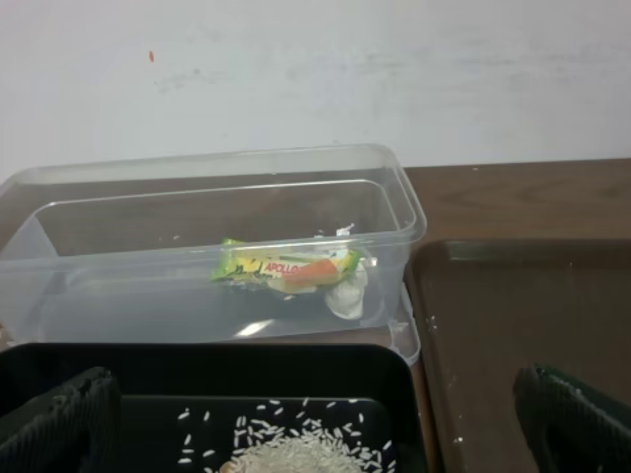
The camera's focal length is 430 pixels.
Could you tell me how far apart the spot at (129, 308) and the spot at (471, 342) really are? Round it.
10in

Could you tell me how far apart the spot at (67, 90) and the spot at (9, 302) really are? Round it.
14in

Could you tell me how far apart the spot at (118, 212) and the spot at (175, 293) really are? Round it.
5in

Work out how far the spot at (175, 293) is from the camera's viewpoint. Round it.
12in

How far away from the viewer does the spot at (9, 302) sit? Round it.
12in

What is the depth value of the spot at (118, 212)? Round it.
15in

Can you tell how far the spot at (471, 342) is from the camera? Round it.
13in

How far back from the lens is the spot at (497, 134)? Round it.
23in

